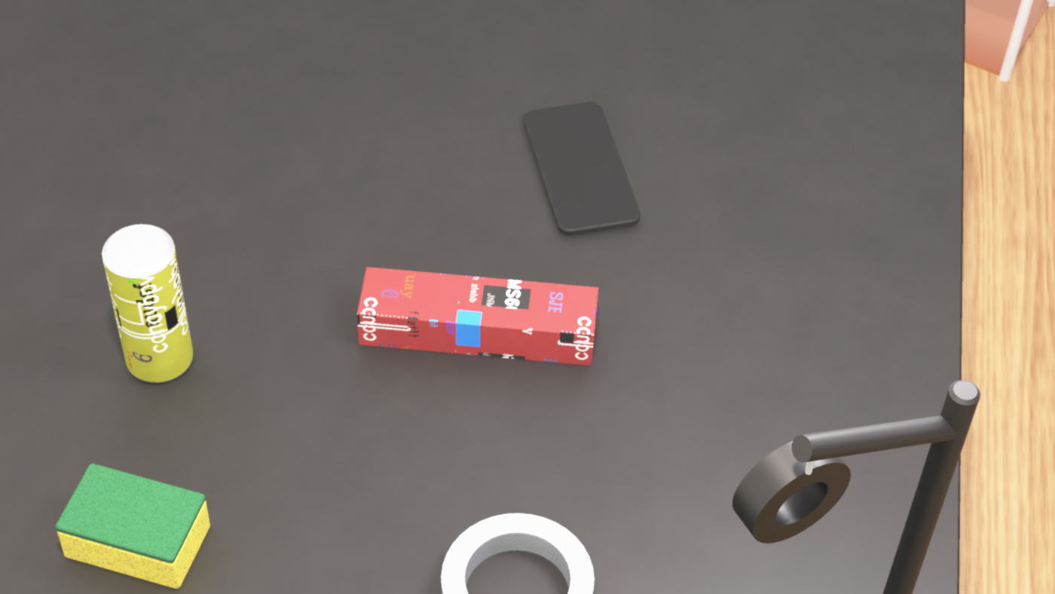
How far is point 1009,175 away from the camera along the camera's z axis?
8.352 ft

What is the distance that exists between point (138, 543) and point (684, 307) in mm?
485

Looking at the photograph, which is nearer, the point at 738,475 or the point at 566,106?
the point at 738,475

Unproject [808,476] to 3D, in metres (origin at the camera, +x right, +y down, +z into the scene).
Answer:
(0.141, 0.090, 0.949)

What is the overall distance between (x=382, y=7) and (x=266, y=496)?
1.825 ft

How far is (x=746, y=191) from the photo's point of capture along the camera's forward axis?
1636 millimetres

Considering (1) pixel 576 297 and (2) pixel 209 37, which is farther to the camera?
(2) pixel 209 37

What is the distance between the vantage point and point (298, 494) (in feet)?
4.665

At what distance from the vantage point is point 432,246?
158.6 cm

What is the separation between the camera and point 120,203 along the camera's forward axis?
160.9 cm

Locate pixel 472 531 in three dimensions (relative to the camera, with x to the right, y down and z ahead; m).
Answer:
(-0.040, 0.170, 1.376)

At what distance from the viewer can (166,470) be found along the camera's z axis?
4.700 ft

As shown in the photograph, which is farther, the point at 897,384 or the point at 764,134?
the point at 764,134

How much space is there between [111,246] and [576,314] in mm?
362

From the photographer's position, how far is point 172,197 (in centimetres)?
161.5

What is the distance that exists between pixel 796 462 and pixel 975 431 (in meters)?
1.383

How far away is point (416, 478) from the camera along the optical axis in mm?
1434
